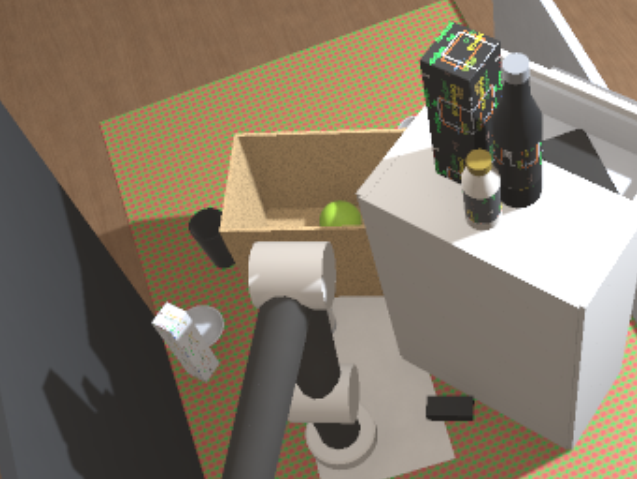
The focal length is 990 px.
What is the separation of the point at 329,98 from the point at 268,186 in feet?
0.95

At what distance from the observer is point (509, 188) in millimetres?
1226

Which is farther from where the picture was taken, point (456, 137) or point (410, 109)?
point (410, 109)

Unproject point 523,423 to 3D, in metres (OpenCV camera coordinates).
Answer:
(0.337, 0.302, 1.585)

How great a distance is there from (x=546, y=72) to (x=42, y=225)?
40.02 inches

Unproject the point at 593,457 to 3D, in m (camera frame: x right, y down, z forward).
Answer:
(0.444, 0.351, 1.540)

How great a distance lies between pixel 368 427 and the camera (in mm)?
1609

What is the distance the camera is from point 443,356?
5.159ft

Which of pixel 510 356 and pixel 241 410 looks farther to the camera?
pixel 510 356

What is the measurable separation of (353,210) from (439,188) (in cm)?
52.6

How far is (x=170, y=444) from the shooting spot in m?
2.25

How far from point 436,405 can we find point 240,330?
0.40 meters

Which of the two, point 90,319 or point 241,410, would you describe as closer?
point 241,410

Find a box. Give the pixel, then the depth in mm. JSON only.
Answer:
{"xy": [185, 341], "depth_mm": 1647}

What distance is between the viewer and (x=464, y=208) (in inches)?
50.07

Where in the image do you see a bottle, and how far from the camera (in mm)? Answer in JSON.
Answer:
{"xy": [481, 191], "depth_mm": 1181}

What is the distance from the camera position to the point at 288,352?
4.267 ft

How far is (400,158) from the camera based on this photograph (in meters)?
1.33

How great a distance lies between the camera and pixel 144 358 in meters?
2.37
